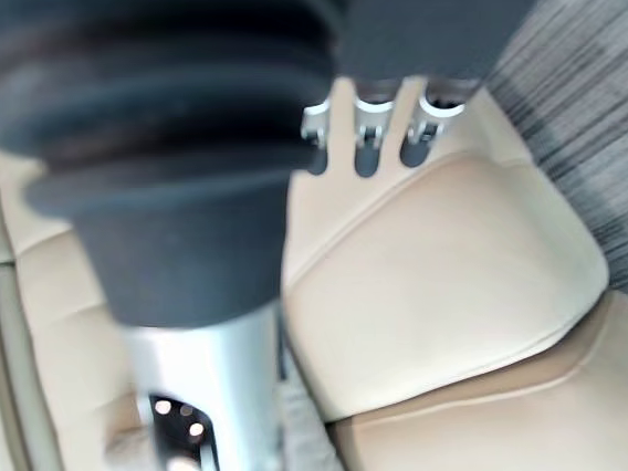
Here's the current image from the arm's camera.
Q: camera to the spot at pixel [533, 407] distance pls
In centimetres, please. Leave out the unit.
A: 25.5
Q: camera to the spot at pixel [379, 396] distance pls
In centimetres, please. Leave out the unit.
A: 35.6
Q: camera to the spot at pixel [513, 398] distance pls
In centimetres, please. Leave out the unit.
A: 26.4
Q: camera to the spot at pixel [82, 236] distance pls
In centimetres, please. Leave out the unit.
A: 6.3
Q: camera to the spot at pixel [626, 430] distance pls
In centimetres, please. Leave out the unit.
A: 23.5
